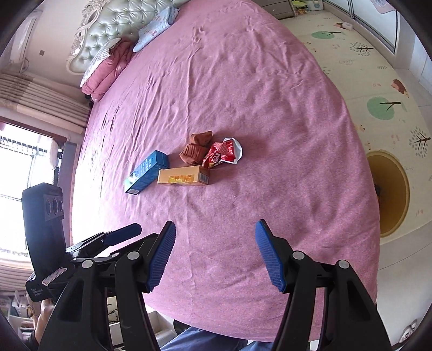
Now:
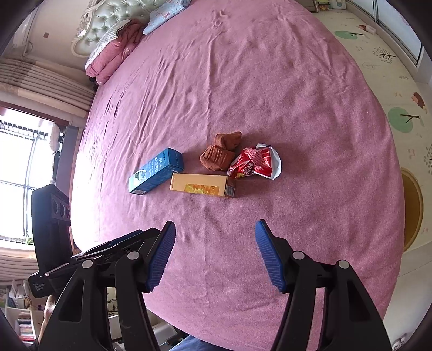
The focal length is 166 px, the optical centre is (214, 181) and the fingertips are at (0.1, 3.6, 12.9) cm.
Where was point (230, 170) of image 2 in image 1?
[203, 162]
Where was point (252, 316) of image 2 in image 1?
[233, 293]
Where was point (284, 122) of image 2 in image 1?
[246, 118]
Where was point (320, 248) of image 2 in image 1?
[285, 219]
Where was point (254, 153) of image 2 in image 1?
[220, 145]
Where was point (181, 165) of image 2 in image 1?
[166, 164]
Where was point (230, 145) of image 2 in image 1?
[202, 141]
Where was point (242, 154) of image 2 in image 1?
[211, 148]
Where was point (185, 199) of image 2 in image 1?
[171, 191]
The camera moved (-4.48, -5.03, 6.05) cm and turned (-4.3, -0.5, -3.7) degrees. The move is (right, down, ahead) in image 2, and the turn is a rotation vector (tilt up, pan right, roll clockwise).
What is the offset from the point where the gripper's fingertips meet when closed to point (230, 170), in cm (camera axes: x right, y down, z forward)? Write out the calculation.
Same point in image 1: (203, 162)
Lens distortion: small
Corrected for the turn = (203, 162) rotated by (4.3, 0.5, 3.7) degrees = (206, 149)
Parallax in x = 206 - 230 = -24 px
Pixels from centre = 206 - 214 = -8 px
Depth = (focal length * move right - pixels from centre * move ahead) / parallax = (166 * (-4.48) - (-8) * 6.05) / (-24) = (-743.68 - (-48.4)) / (-24) = -695.28 / (-24) = 29.0 cm
Right of the camera = (x - centre x) * depth / focal length = (230 - 214) * 29.0 / 166 = 2.8 cm
Down from the camera = (y - centre y) * depth / focal length = (170 - 181) * 29.0 / 166 = -1.9 cm
From the fingertips = (right, down, depth) - fingertips = (2.8, -1.9, 29.0) - (0.1, 3.6, 12.9) = (2.7, -5.5, 16.1) cm
Would the fingertips close on that exact spot? no
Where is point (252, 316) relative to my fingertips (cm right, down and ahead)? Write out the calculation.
Same point in image 1: (233, 293)
Lens distortion: too large to triangulate
Depth ~ 22.5 cm
Right of the camera ~ 7.0 cm
Down from the camera ~ 25.0 cm
From the fingertips = (right, down, depth) - fingertips = (7.0, 25.0, 22.5) - (0.1, 3.6, 12.9) = (6.9, 21.4, 9.6) cm
Would the fingertips close on that exact spot? no
